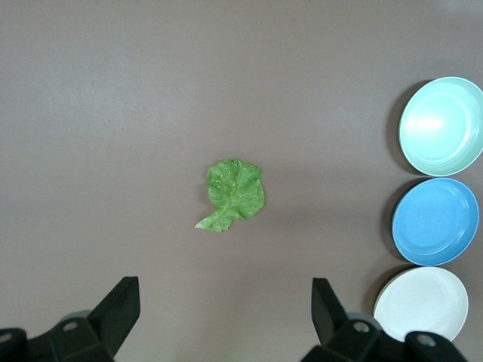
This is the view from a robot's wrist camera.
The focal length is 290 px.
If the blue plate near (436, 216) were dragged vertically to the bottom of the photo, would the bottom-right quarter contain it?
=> yes
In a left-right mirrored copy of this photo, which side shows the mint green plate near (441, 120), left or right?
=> left
